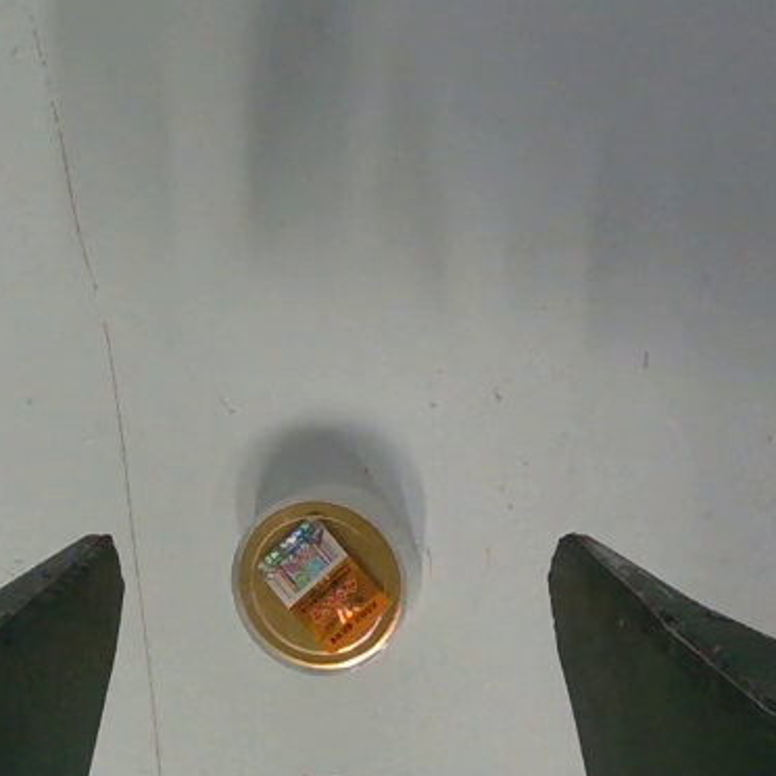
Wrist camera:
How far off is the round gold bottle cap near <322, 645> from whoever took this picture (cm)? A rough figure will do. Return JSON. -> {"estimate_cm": 19}
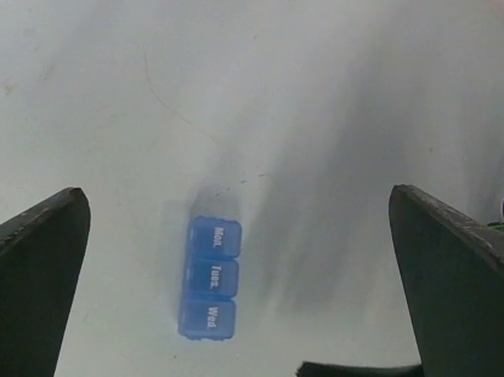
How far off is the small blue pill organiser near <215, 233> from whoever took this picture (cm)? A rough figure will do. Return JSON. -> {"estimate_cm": 38}
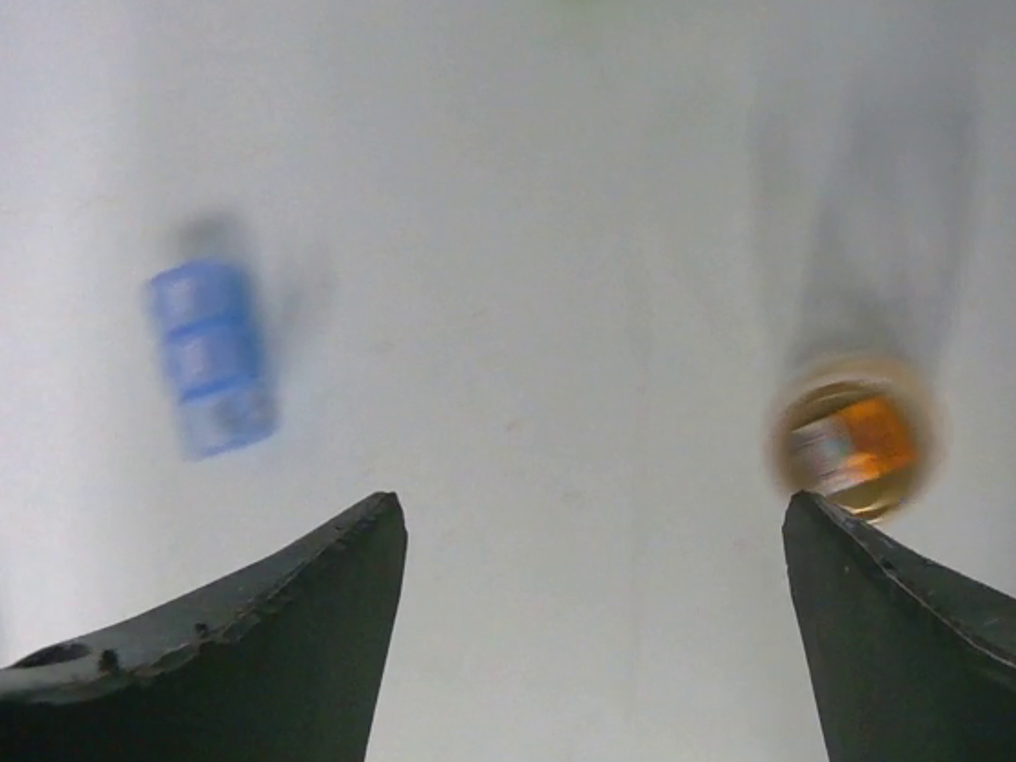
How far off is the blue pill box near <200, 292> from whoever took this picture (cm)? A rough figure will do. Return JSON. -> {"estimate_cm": 35}
